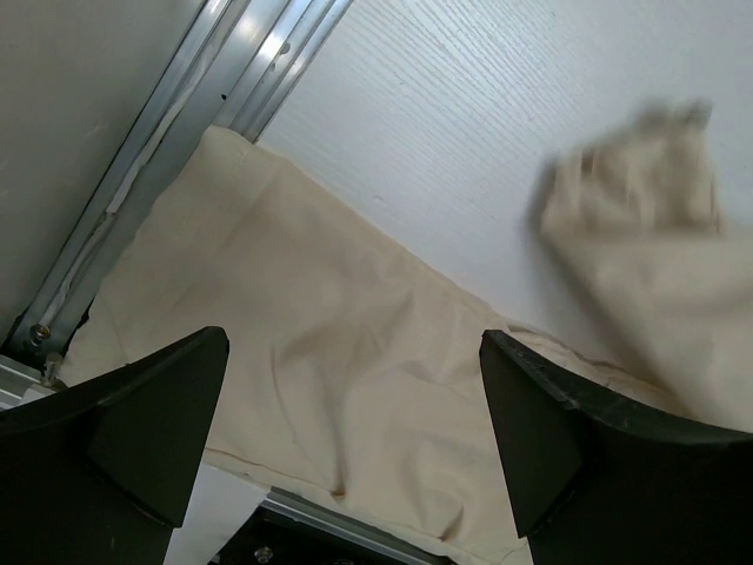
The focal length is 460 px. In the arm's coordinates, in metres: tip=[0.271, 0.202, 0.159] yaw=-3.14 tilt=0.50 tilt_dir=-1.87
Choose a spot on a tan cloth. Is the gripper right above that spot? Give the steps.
Tan cloth: at (351, 406)
Where the gripper would land: (322, 218)
Gap right in the image ≈ 0.017 m
Gap up in the image ≈ -0.147 m
Image right, in the arm's axes = (cos(yaw), sin(yaw)) = (cos(-3.14), sin(-3.14)) = (-1.000, -0.002)
Image up, in the arm's axes = (-sin(yaw), cos(yaw)) = (0.002, -1.000)
Move = gap right · image right + gap up · image up = 0.017 · (-1.000, -0.002) + (-0.147) · (0.002, -1.000) = (-0.017, 0.147) m
New position = tip + move = (0.271, 0.202) + (-0.017, 0.147) = (0.254, 0.349) m
Distance to move = √((-0.017)² + 0.147²) = 0.148 m
Lined up (within 0.02 m)? 0.148 ≥ 0.02, so no
